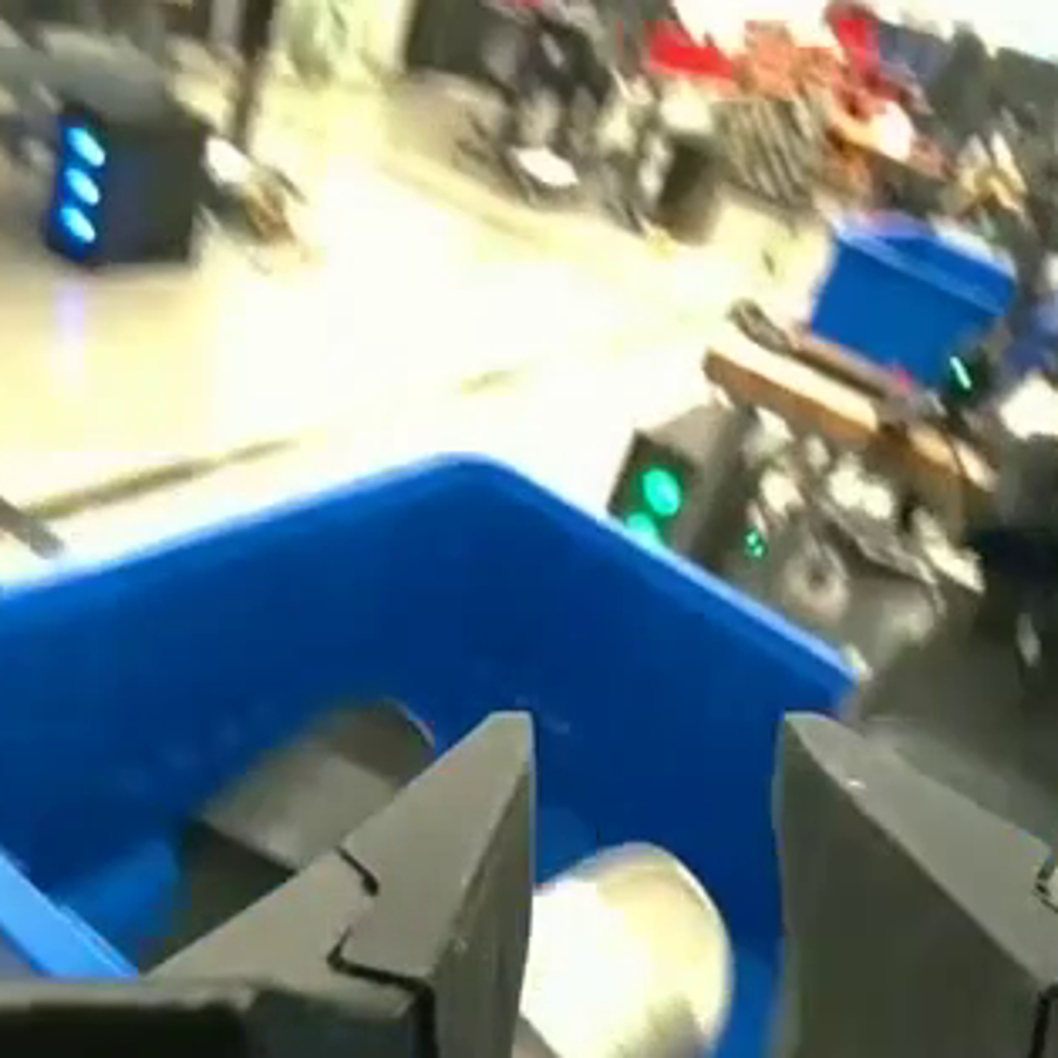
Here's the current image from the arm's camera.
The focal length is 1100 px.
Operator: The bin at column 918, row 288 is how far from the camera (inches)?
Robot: Maybe 80.6 in.
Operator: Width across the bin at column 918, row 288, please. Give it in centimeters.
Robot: Probably around 33.7 cm.
